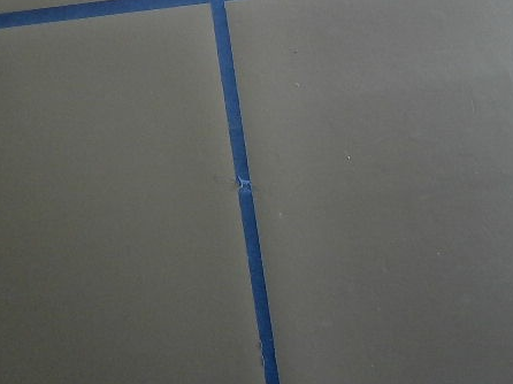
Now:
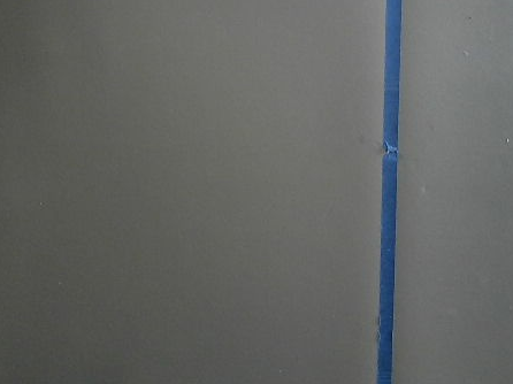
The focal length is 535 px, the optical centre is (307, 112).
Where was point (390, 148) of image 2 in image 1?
[243, 182]
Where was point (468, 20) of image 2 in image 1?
[294, 54]
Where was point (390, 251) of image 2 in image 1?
[259, 278]
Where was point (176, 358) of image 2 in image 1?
out of view
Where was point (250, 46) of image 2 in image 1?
[93, 108]
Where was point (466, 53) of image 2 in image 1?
[297, 85]
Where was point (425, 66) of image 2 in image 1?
[262, 101]
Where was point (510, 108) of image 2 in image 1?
[345, 128]
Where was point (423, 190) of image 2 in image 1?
[281, 215]
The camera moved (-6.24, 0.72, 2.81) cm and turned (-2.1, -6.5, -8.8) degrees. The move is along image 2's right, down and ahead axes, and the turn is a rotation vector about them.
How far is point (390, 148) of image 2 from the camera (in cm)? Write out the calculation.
In image 1: (243, 182)
Lens distortion: small
Without the rotation = (243, 182) rotated by (2.1, 6.5, 8.8) degrees = (296, 156)
Parallax in x = 296 - 390 = -94 px
Pixels from centre = 296 - 307 = -11 px
Depth = (focal length × move right - pixels from centre × move ahead) / parallax = (535 × (-6.24) - (-11) × 2.81) / (-94) = (-3338.4 - (-30.91)) / (-94) = -3307.49 / (-94) = 35.2 cm
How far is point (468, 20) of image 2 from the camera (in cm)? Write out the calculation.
In image 1: (294, 54)
Lens distortion: small
Without the rotation = (294, 54) rotated by (2.1, 6.5, 8.8) degrees = (365, 37)
Parallax in x = 365 - 468 = -103 px
Pixels from centre = 365 - 307 = 58 px
Depth = (focal length × move right - pixels from centre × move ahead) / parallax = (535 × (-6.24) - 58 × 2.81) / (-103) = (-3338.4 - 162.98) / (-103) = -3501.38 / (-103) = 34.0 cm
